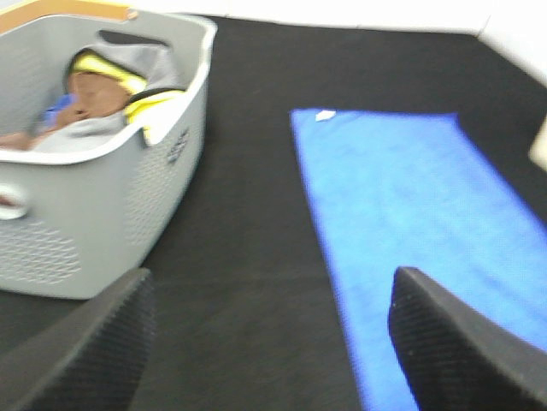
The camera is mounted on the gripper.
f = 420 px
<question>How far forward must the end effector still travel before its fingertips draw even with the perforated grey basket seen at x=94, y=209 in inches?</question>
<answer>8.2</answer>
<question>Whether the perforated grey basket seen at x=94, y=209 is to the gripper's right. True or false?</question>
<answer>False</answer>
